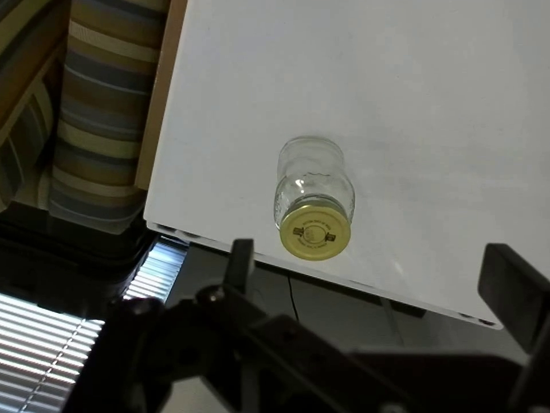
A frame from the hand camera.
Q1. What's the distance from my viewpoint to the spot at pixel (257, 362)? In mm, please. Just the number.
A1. 91

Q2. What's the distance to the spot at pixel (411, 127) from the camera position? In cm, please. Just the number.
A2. 51.5

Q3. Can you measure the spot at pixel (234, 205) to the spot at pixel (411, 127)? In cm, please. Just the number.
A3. 25.1

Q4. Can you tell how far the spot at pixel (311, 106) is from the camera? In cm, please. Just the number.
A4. 51.0

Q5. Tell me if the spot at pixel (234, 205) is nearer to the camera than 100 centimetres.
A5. yes

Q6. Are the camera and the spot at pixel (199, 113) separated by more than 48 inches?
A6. no

